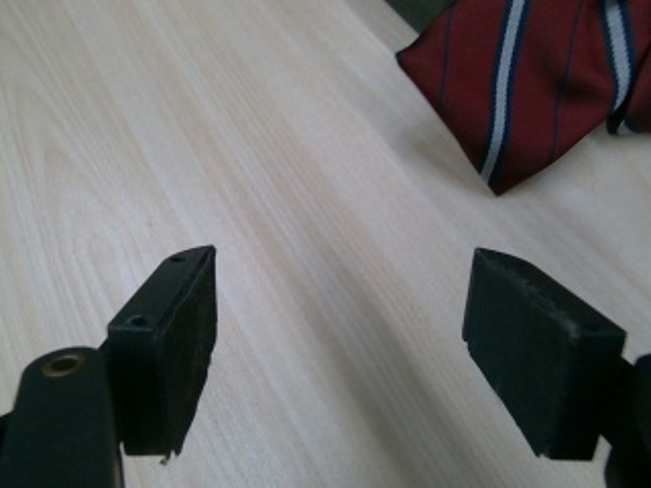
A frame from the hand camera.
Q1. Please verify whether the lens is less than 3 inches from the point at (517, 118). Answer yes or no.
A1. no

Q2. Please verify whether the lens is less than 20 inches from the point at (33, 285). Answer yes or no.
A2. yes

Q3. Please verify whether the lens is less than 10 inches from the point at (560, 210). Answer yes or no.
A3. yes

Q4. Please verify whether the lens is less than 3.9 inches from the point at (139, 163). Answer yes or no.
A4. no

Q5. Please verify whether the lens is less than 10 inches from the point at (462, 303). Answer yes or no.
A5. yes

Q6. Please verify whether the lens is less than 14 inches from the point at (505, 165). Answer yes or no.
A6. yes

